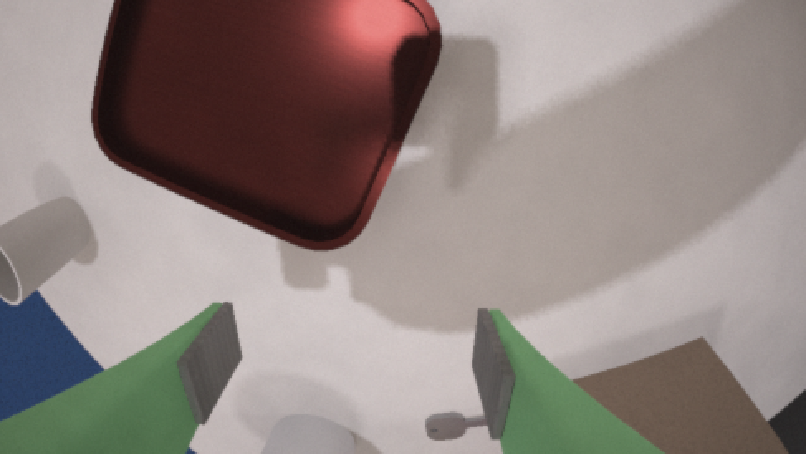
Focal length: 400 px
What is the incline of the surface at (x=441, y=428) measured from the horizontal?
1 deg
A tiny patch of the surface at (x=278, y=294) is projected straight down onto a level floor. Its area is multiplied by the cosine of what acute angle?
0 deg
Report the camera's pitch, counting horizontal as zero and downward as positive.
66 deg
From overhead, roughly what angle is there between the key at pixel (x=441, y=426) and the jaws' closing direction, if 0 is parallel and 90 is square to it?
10 deg
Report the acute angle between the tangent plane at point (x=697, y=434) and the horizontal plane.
90 deg
